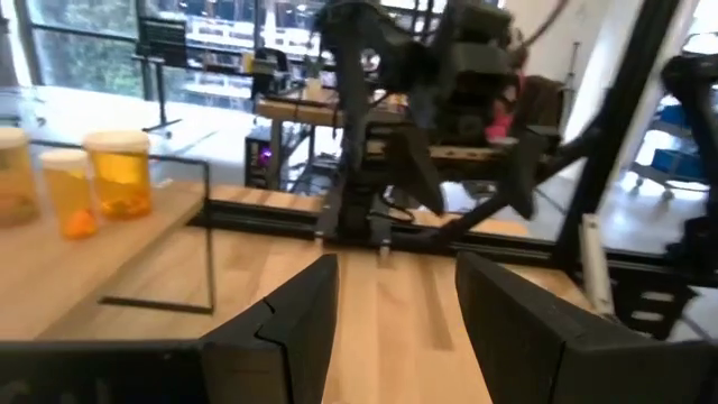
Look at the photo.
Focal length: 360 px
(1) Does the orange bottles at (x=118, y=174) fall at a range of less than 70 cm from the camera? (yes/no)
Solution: yes
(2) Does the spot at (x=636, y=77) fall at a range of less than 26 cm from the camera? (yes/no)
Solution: no
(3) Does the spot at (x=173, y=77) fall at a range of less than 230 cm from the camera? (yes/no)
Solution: no
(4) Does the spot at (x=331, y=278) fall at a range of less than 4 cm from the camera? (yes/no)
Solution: no
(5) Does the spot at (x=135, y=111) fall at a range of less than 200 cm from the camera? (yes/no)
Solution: no
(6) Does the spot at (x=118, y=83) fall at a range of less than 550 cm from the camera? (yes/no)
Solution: yes
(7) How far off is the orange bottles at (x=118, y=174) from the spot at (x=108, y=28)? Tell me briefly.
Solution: As the crow flies, the spot at (x=108, y=28) to the orange bottles at (x=118, y=174) is 462 cm.
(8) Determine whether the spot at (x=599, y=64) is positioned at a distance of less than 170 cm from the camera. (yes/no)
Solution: no
